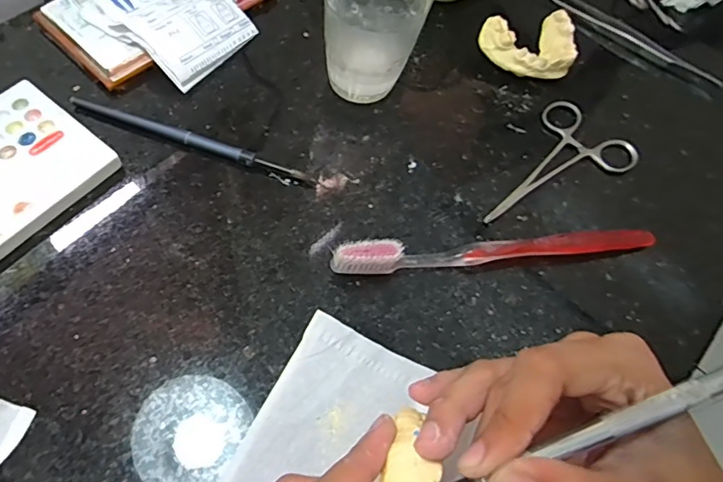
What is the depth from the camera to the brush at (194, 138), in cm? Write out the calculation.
Edge pixels: (70, 98), (319, 183)
Real span across the line of sight ≈ 16.7 cm
Apparent span = sqrt((319 - 70)^2 + (183 - 98)^2) = 263 px
Focal length ≈ 510 px
Distance = focal length * real span / apparent span = 510 * 16.7 / 263 = 32.4 cm
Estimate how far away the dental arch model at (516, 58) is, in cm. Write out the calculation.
Edge pixels: (477, 45), (576, 45)
Real span across the line of sight ≈ 7.1 cm
Apparent span = 576 - 477 = 99 px
Distance = focal length * real span / apparent span = 510 * 7.1 / 99 = 36.6 cm
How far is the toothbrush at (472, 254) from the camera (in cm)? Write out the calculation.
Edge pixels: (331, 258), (651, 246)
Real span across the line of sight ≈ 17.8 cm
Apparent span = sqrt((651 - 331)^2 + (258 - 246)^2) = 320 px
Distance = focal length * real span / apparent span = 510 * 17.8 / 320 = 28.4 cm
